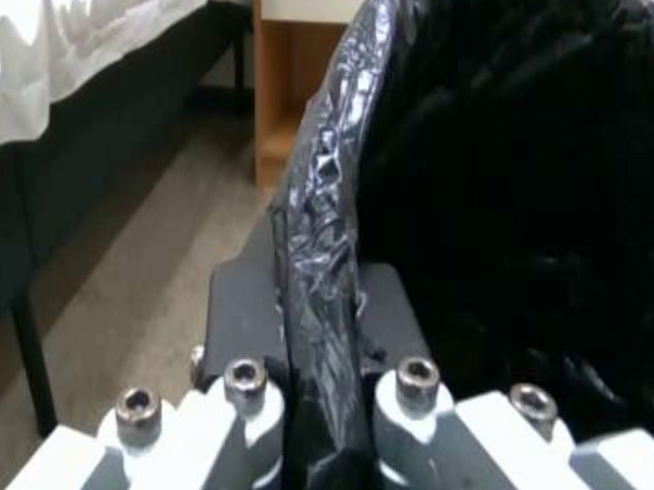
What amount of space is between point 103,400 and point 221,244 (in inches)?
14.36

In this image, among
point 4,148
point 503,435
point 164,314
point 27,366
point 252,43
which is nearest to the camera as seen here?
point 503,435

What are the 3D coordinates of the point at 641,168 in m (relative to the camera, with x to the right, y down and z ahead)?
(0.114, -0.021, 0.214)

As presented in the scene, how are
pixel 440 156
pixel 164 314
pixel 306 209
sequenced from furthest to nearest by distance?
pixel 164 314 > pixel 440 156 > pixel 306 209

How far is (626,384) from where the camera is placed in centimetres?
23.5

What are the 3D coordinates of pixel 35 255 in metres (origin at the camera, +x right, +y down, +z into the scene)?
(-0.333, 0.009, 0.563)

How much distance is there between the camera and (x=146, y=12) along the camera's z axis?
26.65 inches

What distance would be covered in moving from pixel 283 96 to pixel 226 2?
0.745 feet

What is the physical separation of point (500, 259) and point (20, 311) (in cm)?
56.1

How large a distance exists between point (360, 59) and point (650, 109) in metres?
0.131

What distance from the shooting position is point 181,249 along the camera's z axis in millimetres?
982

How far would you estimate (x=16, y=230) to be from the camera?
0.520 meters

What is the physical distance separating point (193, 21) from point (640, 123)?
2.893ft

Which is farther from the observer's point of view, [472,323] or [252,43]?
[252,43]

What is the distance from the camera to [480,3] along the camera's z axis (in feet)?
0.546

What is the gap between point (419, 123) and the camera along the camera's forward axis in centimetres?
17.9

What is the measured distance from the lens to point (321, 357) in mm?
94

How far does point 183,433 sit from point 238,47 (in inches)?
57.06

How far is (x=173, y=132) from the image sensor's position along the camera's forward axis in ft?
4.494

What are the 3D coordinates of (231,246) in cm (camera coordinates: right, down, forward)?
(-18.6, 0.2, 100.6)

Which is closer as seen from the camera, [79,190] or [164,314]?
[79,190]

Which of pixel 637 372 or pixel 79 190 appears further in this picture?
pixel 79 190

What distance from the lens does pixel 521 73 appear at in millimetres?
191
